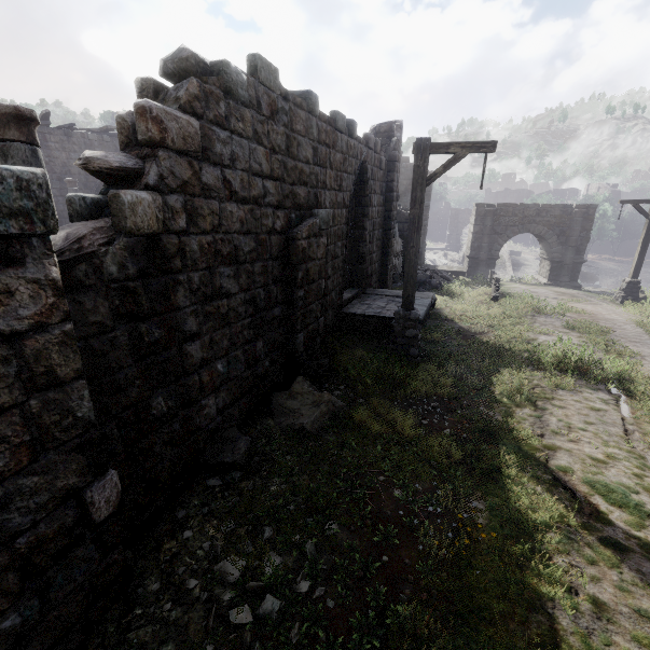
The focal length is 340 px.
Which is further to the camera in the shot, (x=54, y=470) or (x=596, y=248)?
(x=596, y=248)

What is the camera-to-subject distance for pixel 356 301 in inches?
446

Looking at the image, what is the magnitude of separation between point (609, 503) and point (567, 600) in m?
1.74

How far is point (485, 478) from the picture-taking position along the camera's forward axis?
15.2ft

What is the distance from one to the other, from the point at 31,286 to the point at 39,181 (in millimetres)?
657

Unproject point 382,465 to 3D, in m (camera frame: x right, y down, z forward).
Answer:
(0.80, 1.94, 4.75)

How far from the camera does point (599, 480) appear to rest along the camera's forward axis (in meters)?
4.39

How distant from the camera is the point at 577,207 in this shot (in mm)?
23449

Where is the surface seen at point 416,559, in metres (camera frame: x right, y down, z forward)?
(0.96, 2.44, 3.54)

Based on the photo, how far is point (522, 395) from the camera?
6.51 meters

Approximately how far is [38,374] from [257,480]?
3.01 meters

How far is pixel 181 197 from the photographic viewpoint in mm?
3785

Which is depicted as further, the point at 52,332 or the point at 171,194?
the point at 171,194

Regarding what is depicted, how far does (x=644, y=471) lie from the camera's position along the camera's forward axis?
4577mm

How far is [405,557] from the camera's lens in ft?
11.7

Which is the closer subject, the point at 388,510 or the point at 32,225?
the point at 32,225

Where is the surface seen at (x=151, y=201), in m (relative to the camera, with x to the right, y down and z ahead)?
(-1.66, -1.18, 3.34)

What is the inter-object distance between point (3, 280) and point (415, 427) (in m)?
5.39

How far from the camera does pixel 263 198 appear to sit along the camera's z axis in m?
5.34

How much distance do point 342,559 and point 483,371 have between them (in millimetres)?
5596

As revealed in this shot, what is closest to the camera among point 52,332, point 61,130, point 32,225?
point 32,225

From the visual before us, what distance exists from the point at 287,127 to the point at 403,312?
4434mm

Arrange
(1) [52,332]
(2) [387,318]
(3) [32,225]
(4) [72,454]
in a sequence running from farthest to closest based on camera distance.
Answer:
(2) [387,318], (4) [72,454], (1) [52,332], (3) [32,225]
